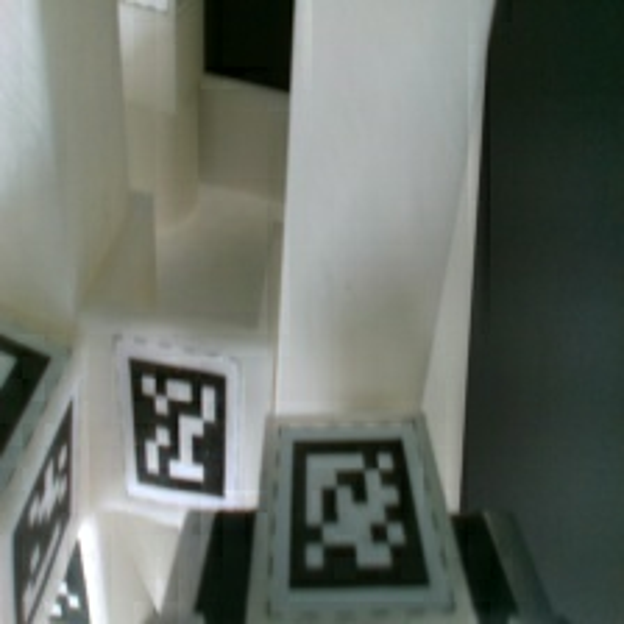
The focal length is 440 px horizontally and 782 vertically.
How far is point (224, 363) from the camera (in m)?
0.09
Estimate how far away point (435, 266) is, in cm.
8.3
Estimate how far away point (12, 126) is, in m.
0.07
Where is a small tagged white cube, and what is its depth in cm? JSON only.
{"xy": [179, 408], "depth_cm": 9.1}
